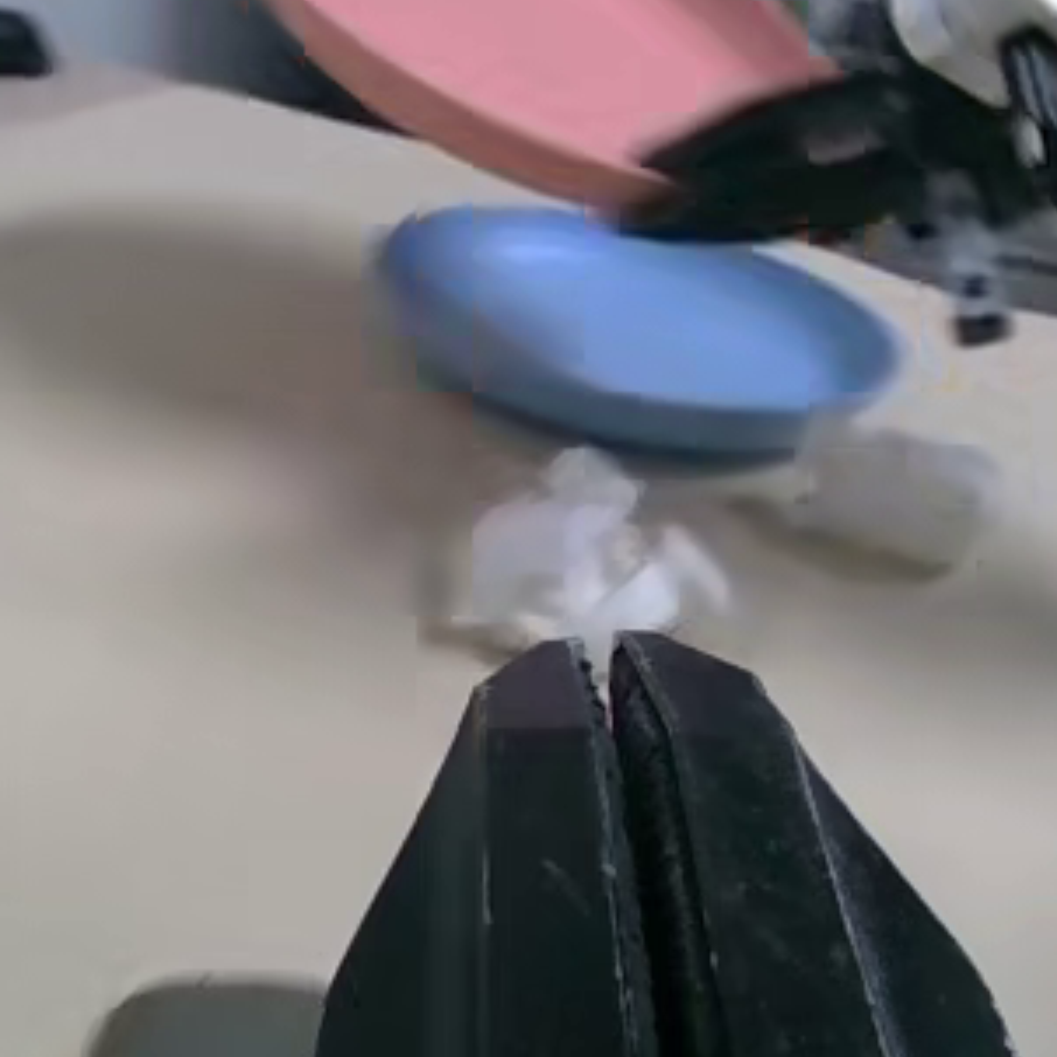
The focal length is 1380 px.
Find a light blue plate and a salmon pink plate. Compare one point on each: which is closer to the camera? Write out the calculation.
Light blue plate: pixel (677, 341), depth ~ 50.8 cm
Salmon pink plate: pixel (523, 19), depth ~ 44.6 cm
Compare the depths: 44.6 < 50.8
Answer: salmon pink plate
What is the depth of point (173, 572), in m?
0.334
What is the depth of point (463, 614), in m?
0.327
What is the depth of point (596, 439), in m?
0.431
